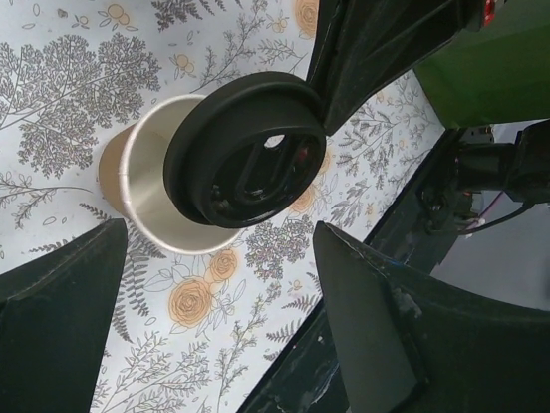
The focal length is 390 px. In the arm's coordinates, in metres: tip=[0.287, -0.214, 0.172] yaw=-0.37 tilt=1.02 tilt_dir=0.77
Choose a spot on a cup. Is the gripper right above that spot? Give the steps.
Cup: at (169, 226)
Spot straight below the gripper: (146, 217)
Error right in the picture ≈ 0.016 m
Error up in the picture ≈ -0.006 m
Picture right, in the arm's axes = (cos(yaw), sin(yaw)) = (cos(-0.37), sin(-0.37)) = (0.932, -0.362)
Picture up, in the arm's axes = (-sin(yaw), cos(yaw)) = (0.362, 0.932)
Move = error right × picture right + error up × picture up = 0.016 × (0.932, -0.362) + (-0.006) × (0.362, 0.932) = (0.013, -0.011) m
Target = tip + move = (0.287, -0.214) + (0.013, -0.011) = (0.300, -0.225) m
Distance to move = √(0.013² + (-0.011)²) = 0.017 m
Lined up (within 0.02 m)? 0.017 < 0.02, so yes
